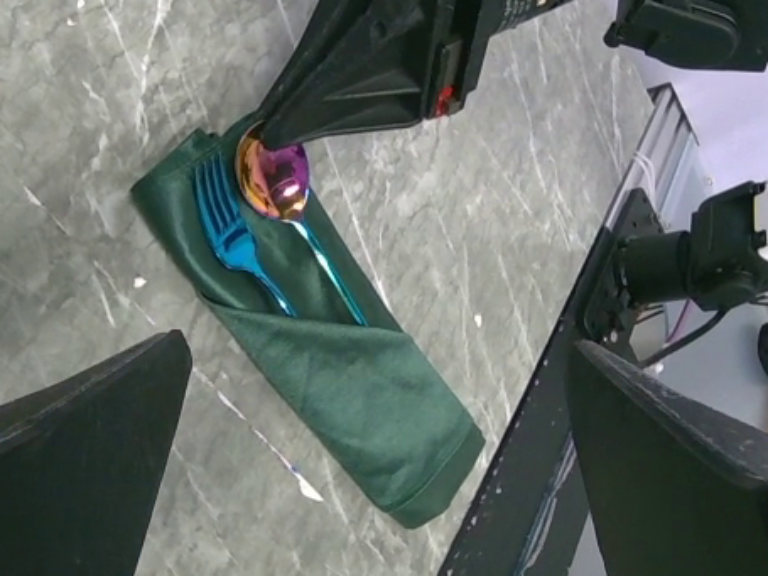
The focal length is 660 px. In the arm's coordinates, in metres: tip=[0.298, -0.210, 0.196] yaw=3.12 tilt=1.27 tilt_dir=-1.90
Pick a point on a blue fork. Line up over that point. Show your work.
Blue fork: at (227, 232)
Where the gripper would land: (88, 394)
Offset right in the image ≈ 0.047 m
Offset up in the image ≈ 0.078 m
Image right, in the arm's axes = (cos(yaw), sin(yaw)) = (cos(3.12), sin(3.12)) = (-1.000, 0.022)
Image up, in the arm's axes = (-sin(yaw), cos(yaw)) = (-0.022, -1.000)
Move = offset right × image right + offset up × image up = 0.047 × (-1.000, 0.022) + 0.078 × (-0.022, -1.000) = (-0.049, -0.077) m
New position = tip + move = (0.298, -0.210) + (-0.049, -0.077) = (0.249, -0.287) m
Length of the move = √((-0.049)² + (-0.077)²) = 0.091 m
Already lined up (within 0.02 m)? 0.091 ≥ 0.02, so no
